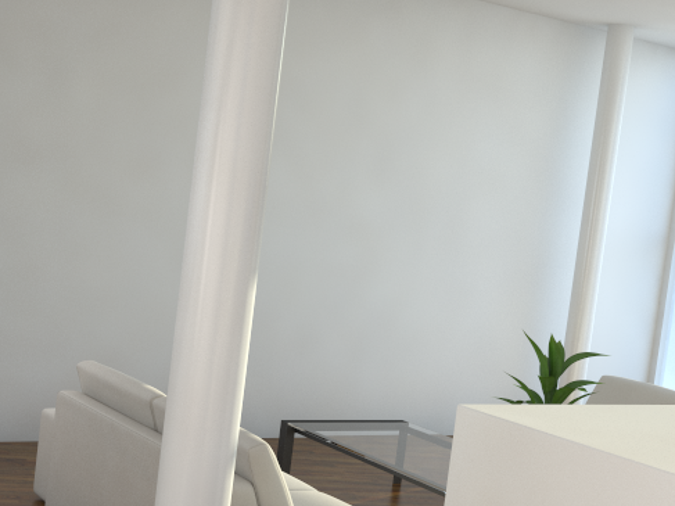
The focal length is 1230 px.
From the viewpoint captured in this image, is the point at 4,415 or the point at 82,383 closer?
the point at 82,383

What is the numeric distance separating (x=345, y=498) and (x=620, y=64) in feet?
10.3

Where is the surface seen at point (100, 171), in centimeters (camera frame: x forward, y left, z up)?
(555, 108, 37)

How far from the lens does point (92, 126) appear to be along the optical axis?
217 inches

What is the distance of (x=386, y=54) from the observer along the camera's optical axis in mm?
6398

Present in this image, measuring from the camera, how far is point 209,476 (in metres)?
2.34

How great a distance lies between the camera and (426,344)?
22.2ft

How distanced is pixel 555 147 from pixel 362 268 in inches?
58.8

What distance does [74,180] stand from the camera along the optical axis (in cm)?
548

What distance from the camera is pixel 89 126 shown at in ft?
18.0

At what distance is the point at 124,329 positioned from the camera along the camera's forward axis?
225 inches

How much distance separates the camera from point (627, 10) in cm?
650

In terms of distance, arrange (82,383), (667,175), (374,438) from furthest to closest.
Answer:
(667,175), (374,438), (82,383)

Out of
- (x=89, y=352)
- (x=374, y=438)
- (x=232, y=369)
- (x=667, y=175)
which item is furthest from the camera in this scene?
(x=667, y=175)

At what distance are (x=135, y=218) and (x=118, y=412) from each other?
66.5 inches

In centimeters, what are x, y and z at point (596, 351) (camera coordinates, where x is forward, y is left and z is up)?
(755, -158, -60)

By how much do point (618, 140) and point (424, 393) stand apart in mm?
1806

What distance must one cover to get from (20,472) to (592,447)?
3129 millimetres

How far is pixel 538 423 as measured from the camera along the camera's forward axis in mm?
2627

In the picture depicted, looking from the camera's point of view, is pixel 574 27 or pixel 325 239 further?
pixel 574 27

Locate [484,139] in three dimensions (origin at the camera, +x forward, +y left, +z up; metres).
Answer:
(6.85, -0.81, 0.63)

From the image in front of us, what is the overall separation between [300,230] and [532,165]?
1.61 meters
